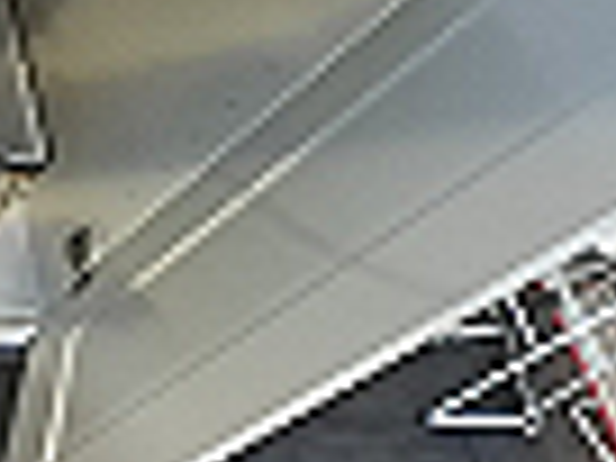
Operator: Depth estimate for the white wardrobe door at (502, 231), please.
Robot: 0.598 meters.
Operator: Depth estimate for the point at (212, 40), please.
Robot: 1.010 meters.
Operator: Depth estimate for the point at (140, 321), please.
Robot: 0.937 meters.
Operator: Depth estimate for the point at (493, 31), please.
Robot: 0.714 meters.
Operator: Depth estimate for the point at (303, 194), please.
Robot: 0.819 meters.
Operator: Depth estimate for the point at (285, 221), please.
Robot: 0.818 meters.
